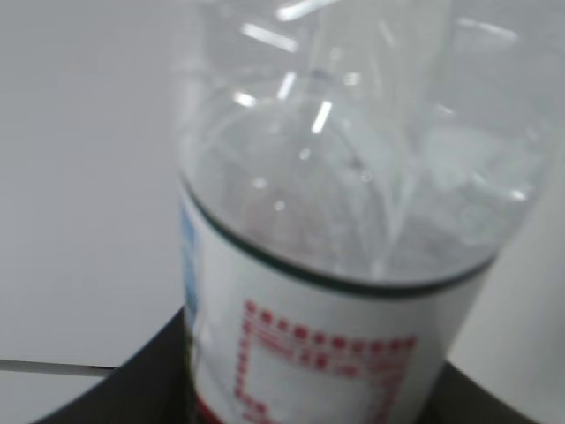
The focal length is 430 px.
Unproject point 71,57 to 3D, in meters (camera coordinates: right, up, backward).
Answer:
(-0.155, 0.103, -0.323)

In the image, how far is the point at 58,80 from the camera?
32.0 cm

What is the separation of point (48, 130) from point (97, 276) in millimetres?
111

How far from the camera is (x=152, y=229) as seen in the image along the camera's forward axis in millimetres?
317

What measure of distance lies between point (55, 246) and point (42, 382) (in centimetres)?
9.9

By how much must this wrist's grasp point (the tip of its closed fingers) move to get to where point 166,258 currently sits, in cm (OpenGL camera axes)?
(-8.7, -0.9, -19.6)

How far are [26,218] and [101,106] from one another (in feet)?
0.312

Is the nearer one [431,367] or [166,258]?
[431,367]

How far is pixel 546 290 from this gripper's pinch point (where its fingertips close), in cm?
19.1

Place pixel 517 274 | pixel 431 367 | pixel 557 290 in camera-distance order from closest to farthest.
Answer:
pixel 431 367 < pixel 557 290 < pixel 517 274

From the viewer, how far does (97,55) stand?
32.6 centimetres

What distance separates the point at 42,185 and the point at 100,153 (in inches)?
1.76

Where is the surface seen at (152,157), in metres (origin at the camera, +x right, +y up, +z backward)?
(-0.096, 0.030, -0.323)

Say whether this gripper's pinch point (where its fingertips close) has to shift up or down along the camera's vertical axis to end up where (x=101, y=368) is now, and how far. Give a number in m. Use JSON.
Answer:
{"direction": "down", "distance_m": 0.086}

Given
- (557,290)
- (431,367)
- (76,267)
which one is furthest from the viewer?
(76,267)

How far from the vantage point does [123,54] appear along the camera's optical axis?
1.077 feet

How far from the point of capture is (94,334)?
306 mm

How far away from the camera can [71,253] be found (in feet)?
1.015

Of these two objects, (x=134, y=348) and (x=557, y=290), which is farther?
(x=134, y=348)

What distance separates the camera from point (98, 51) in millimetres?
326

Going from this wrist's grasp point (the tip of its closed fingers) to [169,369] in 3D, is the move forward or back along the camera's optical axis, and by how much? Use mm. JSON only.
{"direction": "back", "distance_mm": 40}

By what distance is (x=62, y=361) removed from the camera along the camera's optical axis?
0.994 feet

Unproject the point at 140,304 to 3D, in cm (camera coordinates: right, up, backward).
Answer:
(-10.1, -7.6, -31.1)

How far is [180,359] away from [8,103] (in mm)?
305

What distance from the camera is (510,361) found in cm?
26.8

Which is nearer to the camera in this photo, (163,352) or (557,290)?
(163,352)

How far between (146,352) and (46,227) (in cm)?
26.3
